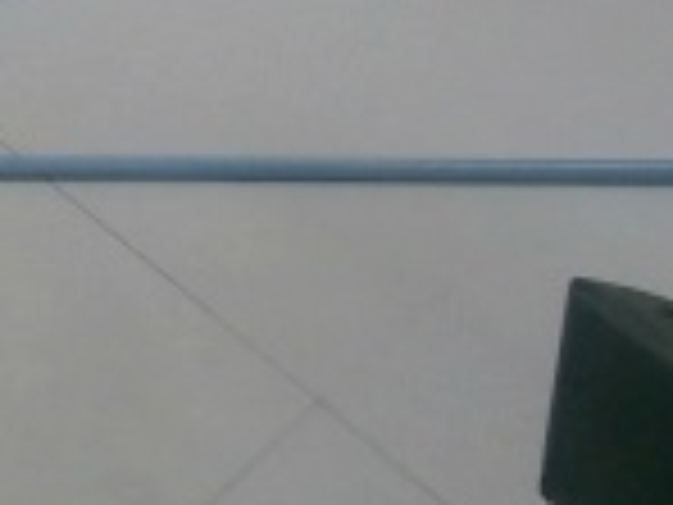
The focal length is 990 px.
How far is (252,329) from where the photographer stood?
0.623ft

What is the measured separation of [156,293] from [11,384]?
3.4 centimetres

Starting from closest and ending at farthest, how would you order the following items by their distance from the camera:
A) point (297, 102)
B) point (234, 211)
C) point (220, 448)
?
point (220, 448) → point (234, 211) → point (297, 102)

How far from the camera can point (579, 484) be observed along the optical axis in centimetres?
9.9

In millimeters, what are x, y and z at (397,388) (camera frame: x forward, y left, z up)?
(185, -11, -25)

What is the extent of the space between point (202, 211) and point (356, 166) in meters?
0.04

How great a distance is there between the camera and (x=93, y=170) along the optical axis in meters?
0.21

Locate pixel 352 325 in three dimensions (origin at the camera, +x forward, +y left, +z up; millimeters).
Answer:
(193, -2, -14)

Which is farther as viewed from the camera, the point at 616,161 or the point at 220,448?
the point at 616,161

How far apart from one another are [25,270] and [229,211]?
1.74 inches

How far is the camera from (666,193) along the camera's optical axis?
222 millimetres

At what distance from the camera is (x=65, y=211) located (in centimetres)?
20.3

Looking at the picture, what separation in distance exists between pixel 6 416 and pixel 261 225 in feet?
0.22

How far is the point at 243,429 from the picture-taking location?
0.18 m

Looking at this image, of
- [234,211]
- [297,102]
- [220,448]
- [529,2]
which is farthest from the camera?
[529,2]

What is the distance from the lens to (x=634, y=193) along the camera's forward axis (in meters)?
0.22

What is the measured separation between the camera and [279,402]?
0.18 m

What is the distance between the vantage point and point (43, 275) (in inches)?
7.59

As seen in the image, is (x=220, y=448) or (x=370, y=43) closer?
(x=220, y=448)

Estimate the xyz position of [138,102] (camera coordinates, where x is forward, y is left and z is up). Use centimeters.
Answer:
(22.5, 4.6, 3.5)

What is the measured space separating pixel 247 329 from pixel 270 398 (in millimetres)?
15

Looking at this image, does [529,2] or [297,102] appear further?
[529,2]

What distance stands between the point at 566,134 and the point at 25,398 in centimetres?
13.0
